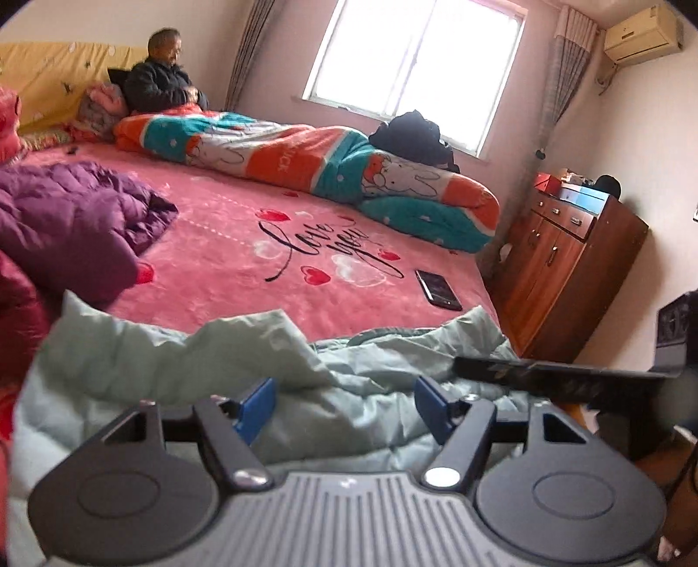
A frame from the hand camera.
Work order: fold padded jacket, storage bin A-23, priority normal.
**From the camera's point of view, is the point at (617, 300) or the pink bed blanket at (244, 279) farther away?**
the point at (617, 300)

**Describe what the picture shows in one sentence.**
A gripper is in front of a pale green padded garment on a pink bed, with a person sitting at the far side near a window and a wooden cabinet to the right.

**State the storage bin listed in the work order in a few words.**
Bin A-23

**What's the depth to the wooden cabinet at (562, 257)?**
~123.9 cm

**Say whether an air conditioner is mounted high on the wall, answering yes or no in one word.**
Yes

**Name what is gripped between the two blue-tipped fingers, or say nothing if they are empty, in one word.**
Nothing

